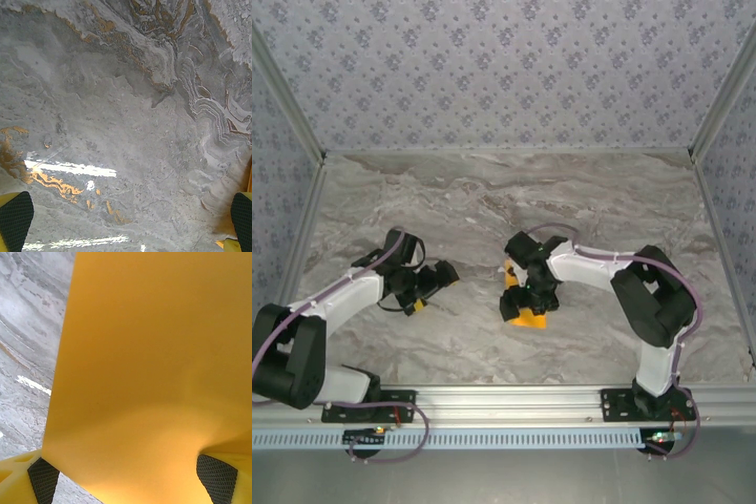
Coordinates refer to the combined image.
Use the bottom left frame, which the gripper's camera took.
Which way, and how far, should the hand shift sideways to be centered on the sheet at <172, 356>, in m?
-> right by 0.013 metres
